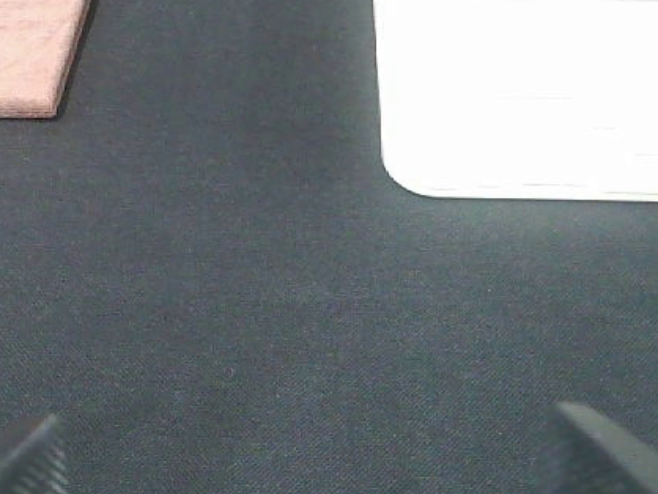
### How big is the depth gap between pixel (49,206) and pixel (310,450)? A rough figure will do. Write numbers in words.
ninety-two millimetres

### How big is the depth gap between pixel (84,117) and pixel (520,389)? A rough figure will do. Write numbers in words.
one hundred sixteen millimetres

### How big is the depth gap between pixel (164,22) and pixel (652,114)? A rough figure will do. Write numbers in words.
one hundred seventy-three millimetres

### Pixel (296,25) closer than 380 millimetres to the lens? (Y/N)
N

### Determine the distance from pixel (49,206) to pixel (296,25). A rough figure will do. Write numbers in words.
two hundred forty millimetres

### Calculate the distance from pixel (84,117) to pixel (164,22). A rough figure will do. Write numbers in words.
one hundred sixteen millimetres

